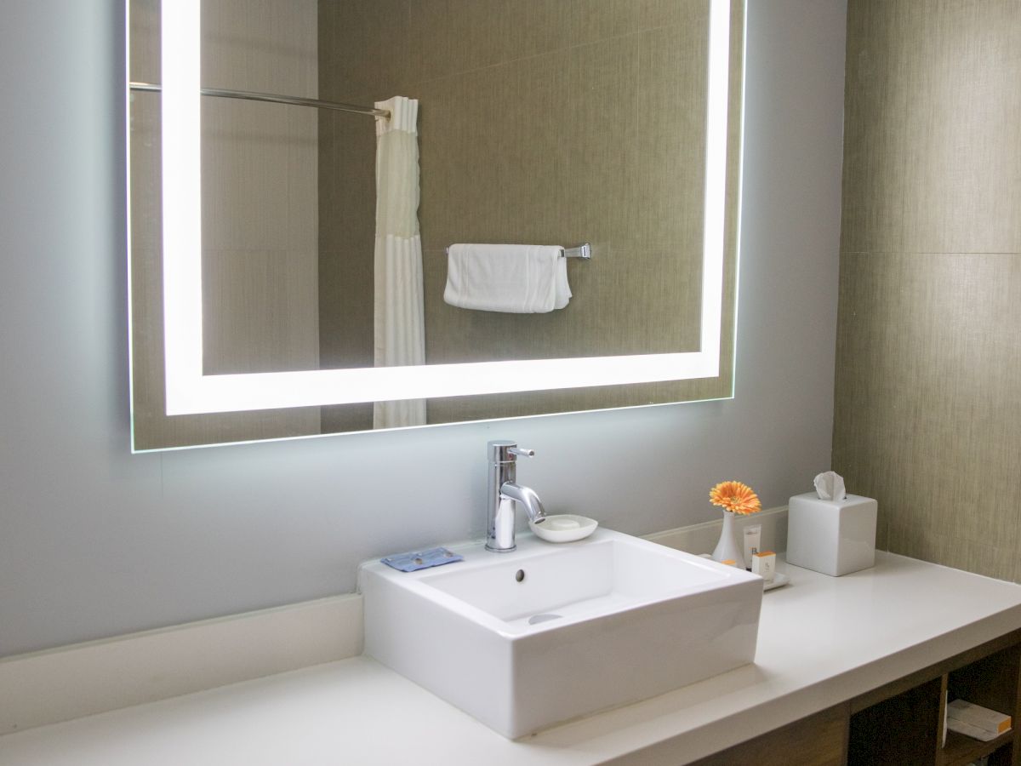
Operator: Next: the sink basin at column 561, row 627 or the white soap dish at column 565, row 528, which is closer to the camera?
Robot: sink basin
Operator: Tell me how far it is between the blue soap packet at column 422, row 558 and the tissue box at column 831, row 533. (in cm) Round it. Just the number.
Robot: 81
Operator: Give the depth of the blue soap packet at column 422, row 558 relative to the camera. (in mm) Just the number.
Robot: 2245
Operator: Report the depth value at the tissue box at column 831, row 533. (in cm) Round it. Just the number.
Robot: 265
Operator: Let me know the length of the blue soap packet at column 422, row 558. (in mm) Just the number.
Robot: 123
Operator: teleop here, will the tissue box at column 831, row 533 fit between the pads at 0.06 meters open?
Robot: No.
